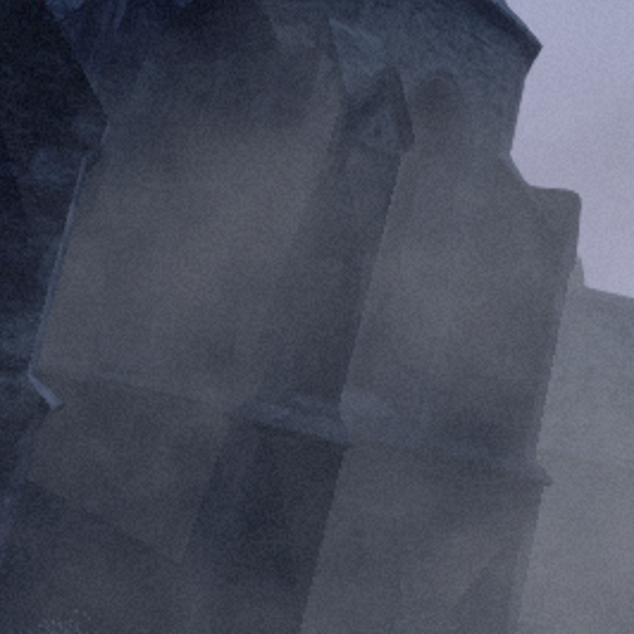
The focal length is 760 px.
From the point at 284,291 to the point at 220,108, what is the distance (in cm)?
249

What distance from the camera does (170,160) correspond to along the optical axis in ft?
25.6

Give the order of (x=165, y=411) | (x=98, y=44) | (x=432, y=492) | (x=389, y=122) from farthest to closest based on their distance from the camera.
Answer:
(x=432, y=492) → (x=98, y=44) → (x=165, y=411) → (x=389, y=122)

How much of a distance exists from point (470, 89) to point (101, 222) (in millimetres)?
4337

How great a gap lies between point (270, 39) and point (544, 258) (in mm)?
3829

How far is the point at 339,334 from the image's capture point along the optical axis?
6071mm

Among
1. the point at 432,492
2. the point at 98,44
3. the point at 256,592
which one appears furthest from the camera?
the point at 432,492

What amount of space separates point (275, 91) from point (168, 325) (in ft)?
8.34

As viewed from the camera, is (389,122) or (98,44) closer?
(389,122)

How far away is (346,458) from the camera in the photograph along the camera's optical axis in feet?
24.6

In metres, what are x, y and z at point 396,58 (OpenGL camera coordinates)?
(0.87, 2.77, -7.84)

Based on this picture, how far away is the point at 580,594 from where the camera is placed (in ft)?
46.1

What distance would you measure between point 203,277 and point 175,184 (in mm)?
1014

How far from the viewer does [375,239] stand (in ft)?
20.3

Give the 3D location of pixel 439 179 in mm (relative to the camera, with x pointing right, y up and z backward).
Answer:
(1466, 1633, -8710)

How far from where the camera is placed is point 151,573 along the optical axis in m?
6.56

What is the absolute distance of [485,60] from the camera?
8670 mm

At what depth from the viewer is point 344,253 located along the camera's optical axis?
6.09 meters

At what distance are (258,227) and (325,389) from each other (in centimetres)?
210

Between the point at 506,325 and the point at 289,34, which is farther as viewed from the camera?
the point at 506,325

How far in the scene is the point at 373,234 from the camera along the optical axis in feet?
20.3

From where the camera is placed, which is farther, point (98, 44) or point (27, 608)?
point (98, 44)

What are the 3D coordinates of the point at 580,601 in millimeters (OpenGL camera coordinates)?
(4616, -4861, -13280)
